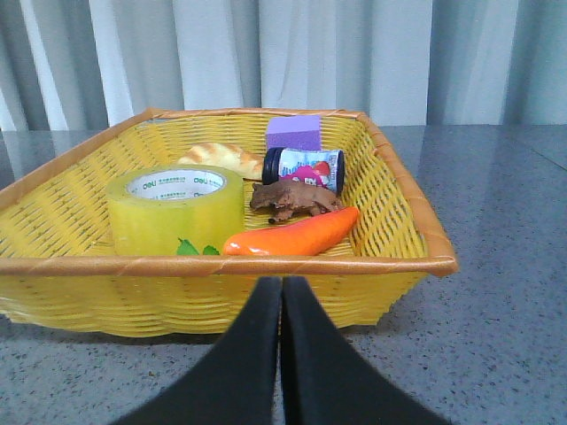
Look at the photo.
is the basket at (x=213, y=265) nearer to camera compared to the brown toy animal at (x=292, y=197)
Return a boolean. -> true
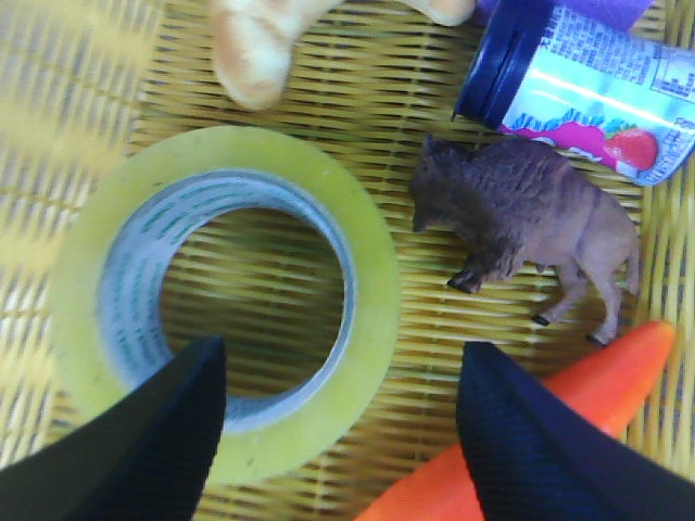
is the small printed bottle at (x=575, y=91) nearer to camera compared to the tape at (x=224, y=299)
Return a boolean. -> true
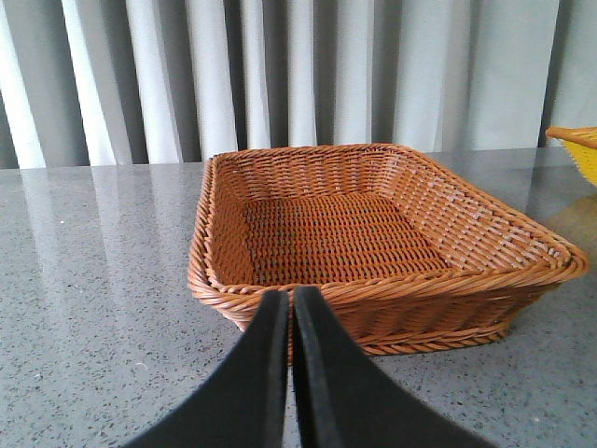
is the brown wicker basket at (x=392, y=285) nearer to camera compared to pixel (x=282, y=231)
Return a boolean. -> true
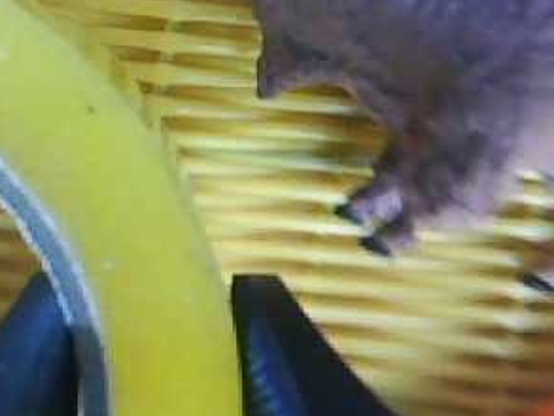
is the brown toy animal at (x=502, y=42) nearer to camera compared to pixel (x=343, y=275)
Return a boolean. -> true
